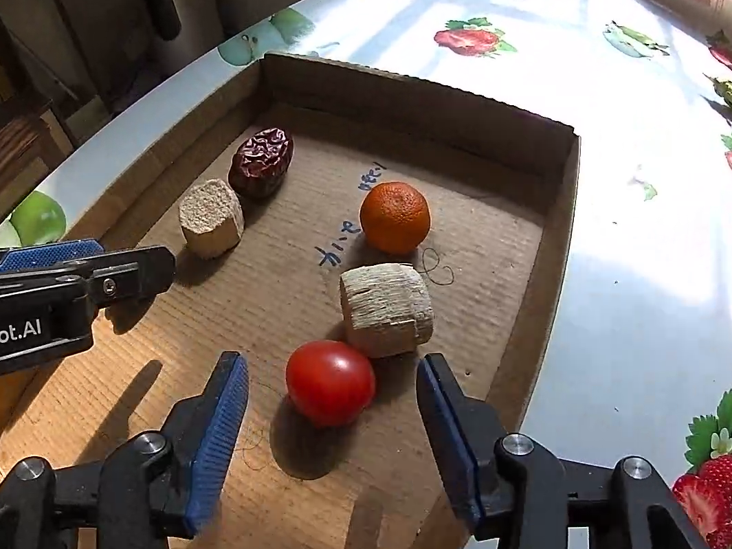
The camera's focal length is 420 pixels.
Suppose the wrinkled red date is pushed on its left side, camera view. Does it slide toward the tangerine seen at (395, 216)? yes
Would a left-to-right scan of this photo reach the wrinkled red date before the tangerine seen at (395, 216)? yes
